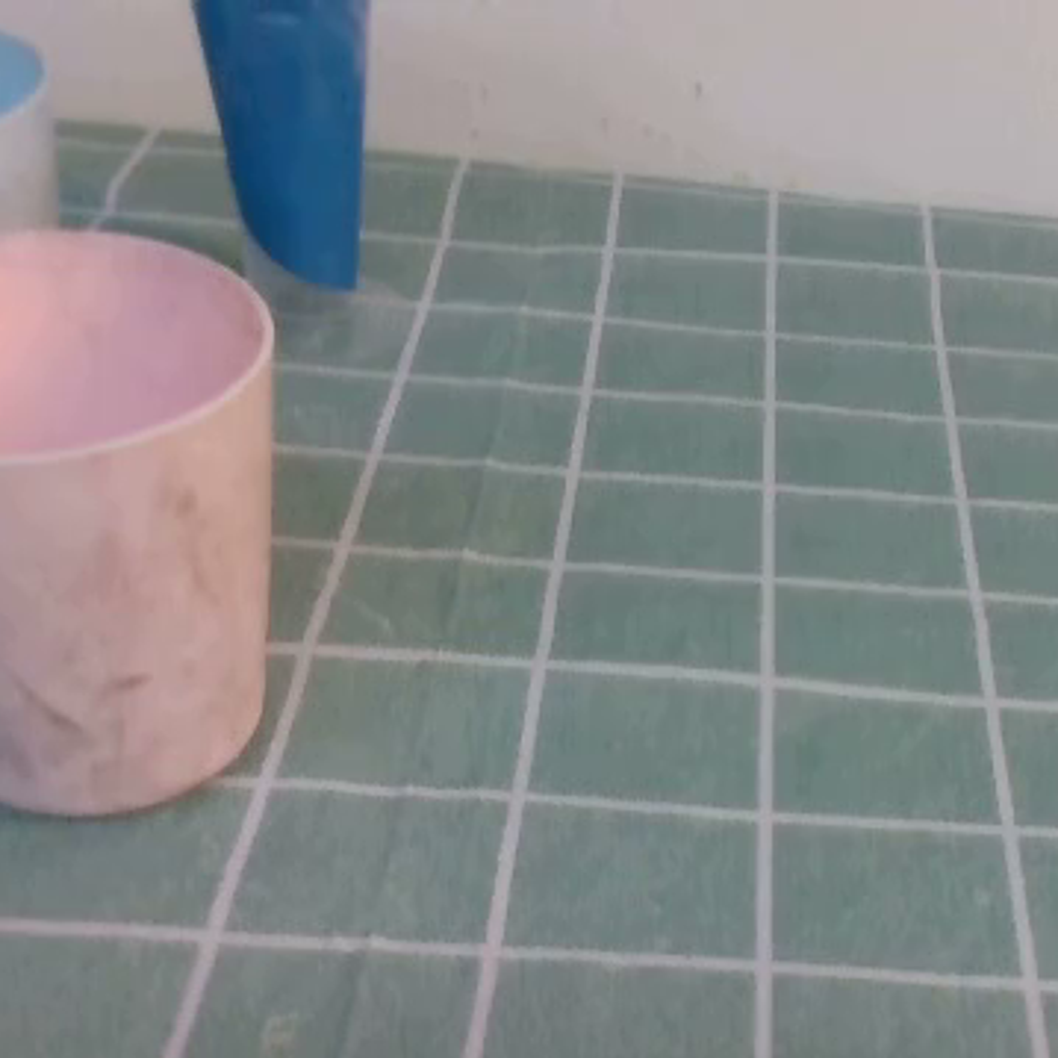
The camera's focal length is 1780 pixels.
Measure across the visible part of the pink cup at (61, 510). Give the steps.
Physical size ≈ 9.7 cm
Endpoints: (61, 231), (61, 811)
Apparent size = 811 - 231 = 580 px
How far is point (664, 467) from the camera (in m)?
0.414
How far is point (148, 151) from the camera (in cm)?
50.8
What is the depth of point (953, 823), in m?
0.336
